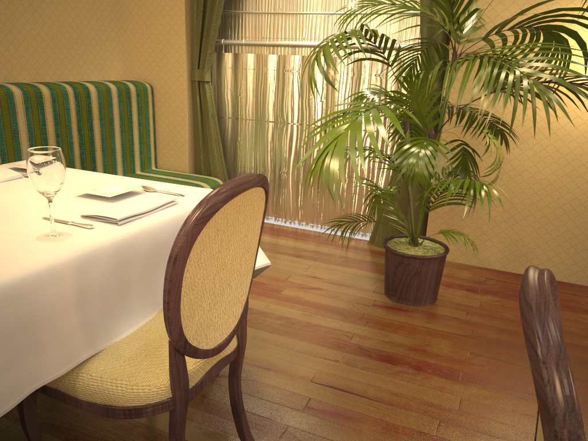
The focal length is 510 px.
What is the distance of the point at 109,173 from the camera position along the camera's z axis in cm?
363

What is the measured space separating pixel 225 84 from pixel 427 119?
1930 millimetres

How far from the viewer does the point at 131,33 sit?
3863 millimetres

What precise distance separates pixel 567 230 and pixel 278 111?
2.08 m

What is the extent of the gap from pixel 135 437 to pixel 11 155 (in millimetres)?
1953

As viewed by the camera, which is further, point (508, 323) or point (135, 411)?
point (508, 323)

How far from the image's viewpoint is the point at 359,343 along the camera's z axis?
2313 millimetres

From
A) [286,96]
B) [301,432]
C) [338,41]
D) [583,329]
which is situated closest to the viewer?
[301,432]

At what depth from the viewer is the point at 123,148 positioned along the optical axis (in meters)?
3.71

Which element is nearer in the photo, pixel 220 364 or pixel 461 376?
pixel 220 364

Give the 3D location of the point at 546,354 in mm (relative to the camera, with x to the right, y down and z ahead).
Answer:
(270, 143, 544)

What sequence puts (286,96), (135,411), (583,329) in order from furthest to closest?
(286,96)
(583,329)
(135,411)

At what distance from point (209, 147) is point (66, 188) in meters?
2.17

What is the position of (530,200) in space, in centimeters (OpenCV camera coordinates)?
(142, -12, 305)

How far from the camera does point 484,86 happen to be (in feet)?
6.43

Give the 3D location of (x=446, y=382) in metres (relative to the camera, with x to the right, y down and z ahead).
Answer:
(0.62, 0.65, 2.06)

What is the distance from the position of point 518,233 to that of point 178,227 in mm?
2340

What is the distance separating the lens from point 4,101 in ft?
9.22

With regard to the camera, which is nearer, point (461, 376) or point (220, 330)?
point (220, 330)

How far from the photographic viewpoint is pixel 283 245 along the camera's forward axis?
351 centimetres

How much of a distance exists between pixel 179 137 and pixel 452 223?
83.9 inches

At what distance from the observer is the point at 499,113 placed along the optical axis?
118 inches

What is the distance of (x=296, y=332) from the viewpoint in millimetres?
2384
